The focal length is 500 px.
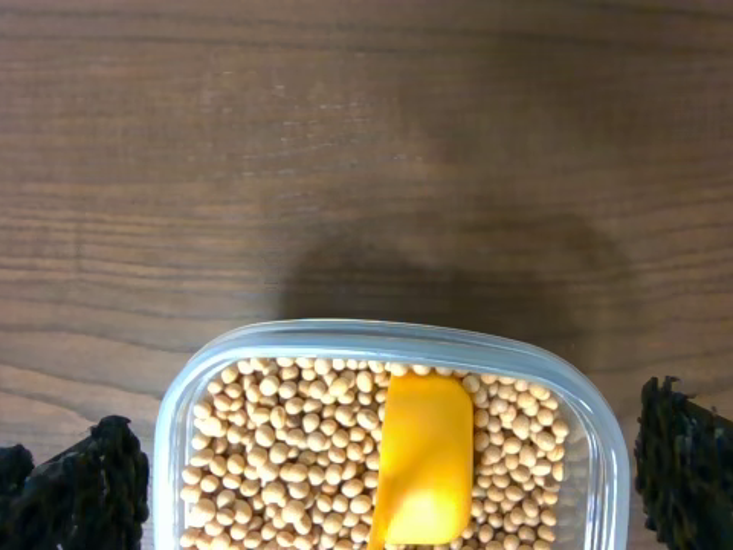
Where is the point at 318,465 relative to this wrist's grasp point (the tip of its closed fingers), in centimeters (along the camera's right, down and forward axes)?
(-1.9, 3.5, 8.5)

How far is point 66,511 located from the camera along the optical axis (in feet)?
0.251

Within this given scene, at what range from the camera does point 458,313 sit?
0.231 meters

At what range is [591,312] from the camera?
22.4 centimetres

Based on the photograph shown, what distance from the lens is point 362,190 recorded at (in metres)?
0.232

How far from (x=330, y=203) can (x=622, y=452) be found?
155mm

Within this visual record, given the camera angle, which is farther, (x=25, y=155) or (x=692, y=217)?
(x=25, y=155)

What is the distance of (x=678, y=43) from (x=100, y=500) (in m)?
0.262

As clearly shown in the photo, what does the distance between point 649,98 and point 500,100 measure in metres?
0.065

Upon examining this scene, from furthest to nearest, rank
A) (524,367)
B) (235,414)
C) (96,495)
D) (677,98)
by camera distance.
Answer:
(677,98) > (235,414) > (524,367) > (96,495)

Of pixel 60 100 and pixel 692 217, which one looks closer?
pixel 692 217

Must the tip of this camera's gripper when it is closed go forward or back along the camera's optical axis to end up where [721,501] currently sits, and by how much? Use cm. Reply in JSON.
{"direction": "back", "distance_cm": 2.8}

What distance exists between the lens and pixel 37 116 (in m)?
0.247

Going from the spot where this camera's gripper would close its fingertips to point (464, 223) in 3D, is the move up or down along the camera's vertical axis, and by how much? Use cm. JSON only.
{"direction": "up", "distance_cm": 5.8}

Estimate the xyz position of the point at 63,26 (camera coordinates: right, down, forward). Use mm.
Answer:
(-148, -121, 242)

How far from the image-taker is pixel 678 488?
75 millimetres

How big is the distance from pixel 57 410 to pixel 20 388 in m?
0.023

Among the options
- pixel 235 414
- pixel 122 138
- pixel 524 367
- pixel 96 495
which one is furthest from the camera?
pixel 122 138

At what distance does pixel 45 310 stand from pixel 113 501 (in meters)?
0.207

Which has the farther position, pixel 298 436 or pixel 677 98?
pixel 677 98

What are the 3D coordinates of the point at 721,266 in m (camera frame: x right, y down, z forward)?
(0.158, -0.004, 0.216)

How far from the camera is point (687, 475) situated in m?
0.074

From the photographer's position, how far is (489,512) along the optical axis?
0.187 meters

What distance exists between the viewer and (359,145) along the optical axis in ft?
0.756

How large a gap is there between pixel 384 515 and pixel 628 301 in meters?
0.143

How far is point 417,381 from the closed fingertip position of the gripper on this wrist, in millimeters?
84

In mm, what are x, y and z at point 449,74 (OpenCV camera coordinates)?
(38, -91, 223)
